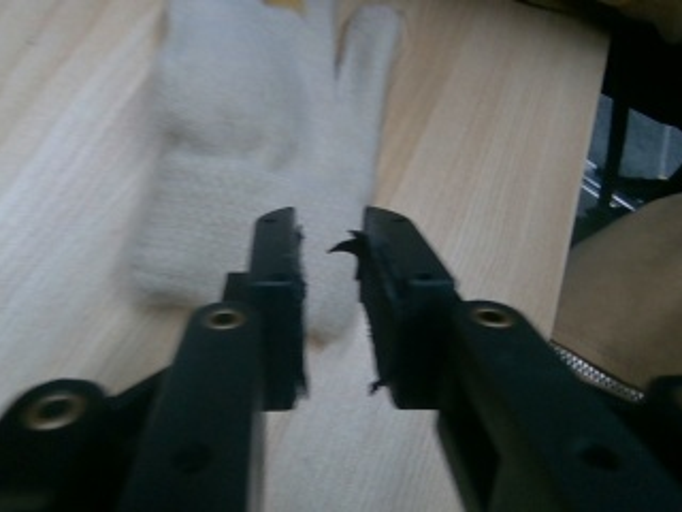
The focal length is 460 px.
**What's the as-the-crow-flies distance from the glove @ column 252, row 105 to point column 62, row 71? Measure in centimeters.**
That's roughly 7.2 centimeters.

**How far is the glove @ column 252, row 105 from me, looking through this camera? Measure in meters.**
0.170 meters.

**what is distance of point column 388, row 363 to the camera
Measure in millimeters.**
It's 84 millimeters away.

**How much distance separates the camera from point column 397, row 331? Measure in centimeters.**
8.0 centimeters.

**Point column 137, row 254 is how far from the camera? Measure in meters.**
It's roughly 0.135 meters from the lens.

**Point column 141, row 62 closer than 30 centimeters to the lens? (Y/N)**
Y

